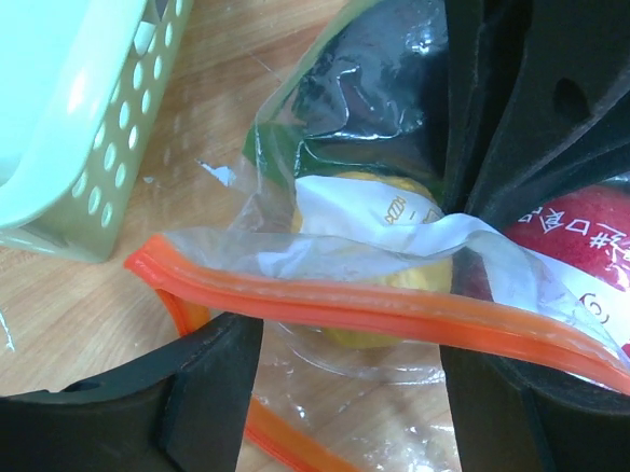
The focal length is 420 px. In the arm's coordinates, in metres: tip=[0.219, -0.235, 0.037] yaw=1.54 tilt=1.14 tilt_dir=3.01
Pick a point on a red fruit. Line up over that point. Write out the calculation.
Red fruit: at (596, 228)
Going straight down, the gripper lands at: (349, 314)
Error right in the image ≈ 0.069 m
Error up in the image ≈ 0.025 m
Image right, in the arm's axes = (cos(yaw), sin(yaw)) = (cos(1.54), sin(1.54)) = (0.031, 1.000)
Image up, in the arm's axes = (-sin(yaw), cos(yaw)) = (-1.000, 0.031)
Move = error right × image right + error up × image up = 0.069 × (0.031, 1.000) + 0.025 × (-1.000, 0.031) = (-0.023, 0.070) m
Goal = tip + move = (0.219, -0.235) + (-0.023, 0.070) = (0.196, -0.165) m
Distance to move = √((-0.023)² + 0.070²) = 0.074 m
Lined up before moving (within 0.02 m)? 0.074 ≥ 0.02, so no
